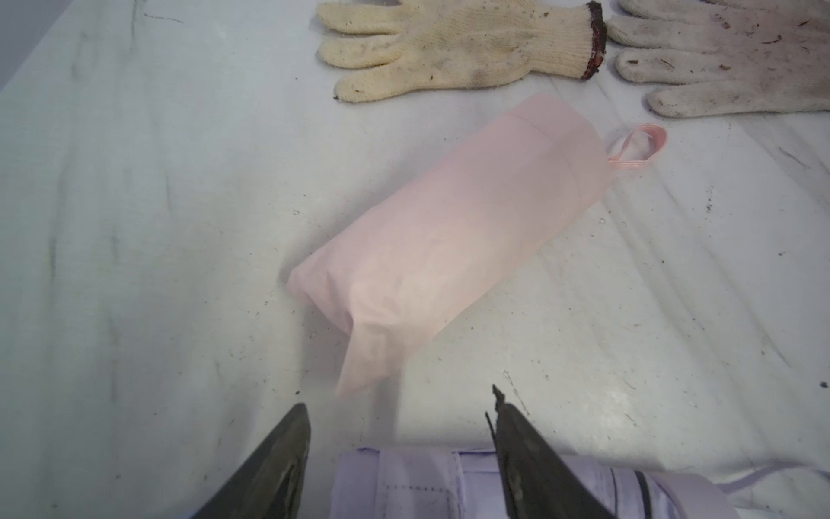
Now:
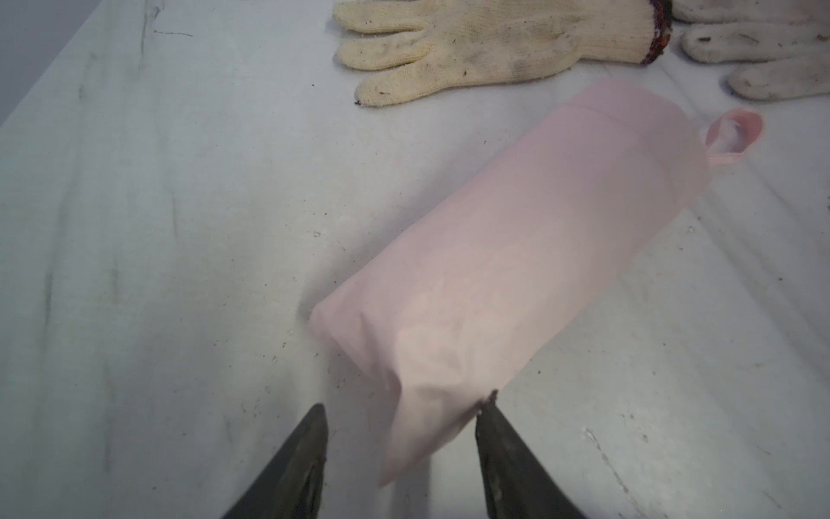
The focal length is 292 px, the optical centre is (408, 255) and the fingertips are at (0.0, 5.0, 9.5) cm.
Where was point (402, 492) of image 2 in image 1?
[373, 416]
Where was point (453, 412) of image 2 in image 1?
[394, 345]
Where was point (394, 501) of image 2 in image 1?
[368, 423]
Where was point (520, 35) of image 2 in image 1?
[481, 46]
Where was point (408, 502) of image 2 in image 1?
[378, 423]
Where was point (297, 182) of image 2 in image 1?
[279, 166]
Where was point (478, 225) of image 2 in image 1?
[424, 207]
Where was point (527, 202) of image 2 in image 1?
[464, 191]
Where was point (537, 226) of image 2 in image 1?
[470, 210]
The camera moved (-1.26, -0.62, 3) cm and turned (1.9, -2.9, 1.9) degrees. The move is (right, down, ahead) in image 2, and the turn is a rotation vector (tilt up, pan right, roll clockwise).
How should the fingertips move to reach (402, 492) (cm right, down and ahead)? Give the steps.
Match in image 1: (373, 416)
Lens distortion: small
Without the rotation = (373, 416) rotated by (-1.9, 2.9, -1.9) degrees = (393, 429)
Shift in y = 429 − 492 = -63 px
Pixels from centre = 429 − 255 = 174 px
Depth = (focal length × move down − pixels from centre × move ahead) ÷ shift = (292 × (-0.62) − 174 × 3) ÷ (-63) = (-181.04 − 522) ÷ (-63) = -703.04 ÷ (-63) = 11.2 cm
Right of the camera ≈ -0.2 cm
Down from the camera ≈ 8.5 cm
Offset = (right, down, depth) − fingertips = (-0.2, 8.5, 11.2) − (0.0, 5.0, 9.5) = (-0.2, 3.5, 1.7) cm
Would the fingertips close on that exact spot? no
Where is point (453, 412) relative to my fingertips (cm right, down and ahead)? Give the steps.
Match in image 1: (394, 345)
Lens distortion: small
Without the rotation = (394, 345) rotated by (-1.9, 2.9, -1.9) degrees = (412, 356)
Shift in y = 356 − 412 = -56 px
Pixels from centre = 356 − 255 = 101 px
Depth = (focal length × move down − pixels from centre × move ahead) ÷ shift = (292 × (-0.62) − 101 × 3) ÷ (-56) = (-181.04 − 303) ÷ (-56) = -484.04 ÷ (-56) = 8.6 cm
Right of the camera ≈ 1.3 cm
Down from the camera ≈ 4.4 cm
Offset = (right, down, depth) − fingertips = (1.3, 4.4, 8.6) − (0.0, 5.0, 9.5) = (1.3, -0.6, -0.9) cm
Would the fingertips close on that exact spot? maybe
